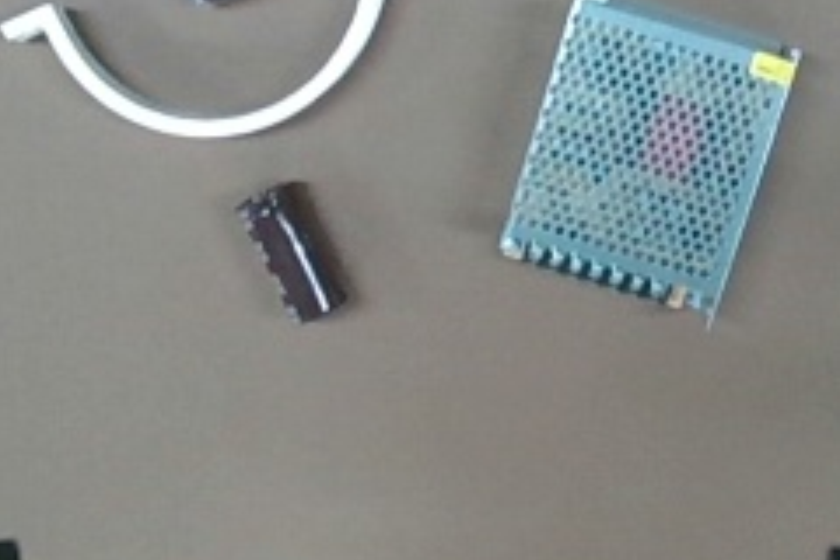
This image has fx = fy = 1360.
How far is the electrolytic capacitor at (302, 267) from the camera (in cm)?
61.5
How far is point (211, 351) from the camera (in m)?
0.648
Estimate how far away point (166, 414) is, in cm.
65.2
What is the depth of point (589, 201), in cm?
59.9
